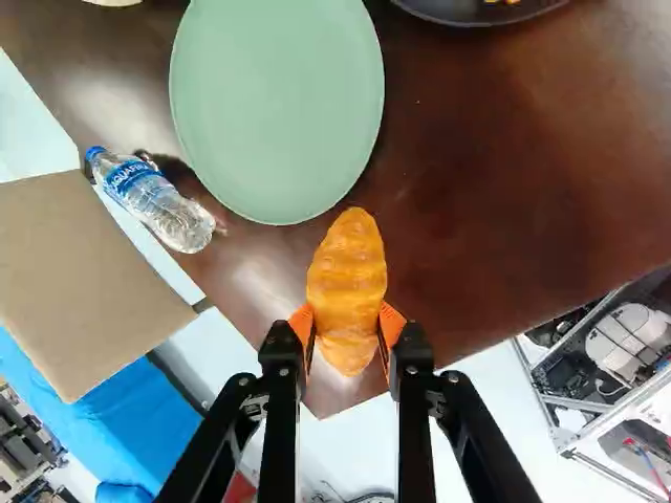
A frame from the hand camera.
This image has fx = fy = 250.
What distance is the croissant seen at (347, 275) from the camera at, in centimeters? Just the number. 16.2
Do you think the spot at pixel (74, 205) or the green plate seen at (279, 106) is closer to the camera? green plate seen at (279, 106)
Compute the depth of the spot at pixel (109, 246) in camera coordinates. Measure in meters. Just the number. 0.601
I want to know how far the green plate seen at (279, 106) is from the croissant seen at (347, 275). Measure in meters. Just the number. 0.225
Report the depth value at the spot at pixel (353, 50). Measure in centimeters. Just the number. 23.3
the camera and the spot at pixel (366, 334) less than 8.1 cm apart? no
